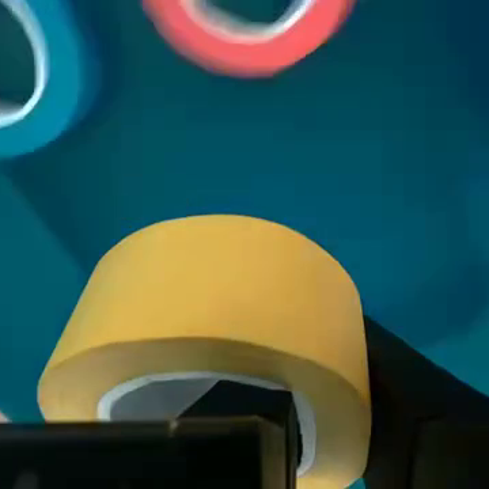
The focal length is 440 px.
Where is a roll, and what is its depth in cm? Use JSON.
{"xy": [220, 300], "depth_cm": 6.9}
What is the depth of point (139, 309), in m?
0.070
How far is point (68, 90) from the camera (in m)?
0.144
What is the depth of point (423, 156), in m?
0.180
